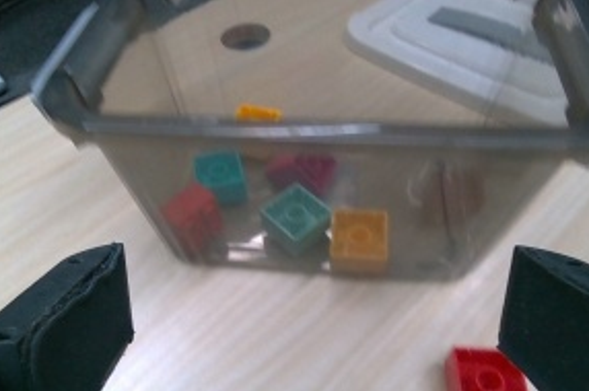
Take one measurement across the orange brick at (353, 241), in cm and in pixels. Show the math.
Physical size ≈ 2.8 cm
Edges: (332, 241), (386, 241)
Size in pixels = 386 - 332 = 54 px
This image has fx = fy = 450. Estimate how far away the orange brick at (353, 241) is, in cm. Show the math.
Distance from the camera = focal length × physical size / size in pixels = 450 × 2.8 / 54 = 23.3 cm
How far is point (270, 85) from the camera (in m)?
0.336
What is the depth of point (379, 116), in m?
0.354
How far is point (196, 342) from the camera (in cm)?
25.7
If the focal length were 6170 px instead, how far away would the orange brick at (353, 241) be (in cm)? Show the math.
Distance from the camera = focal length × physical size / size in pixels = 6170 × 2.8 / 54 = 319.9 cm
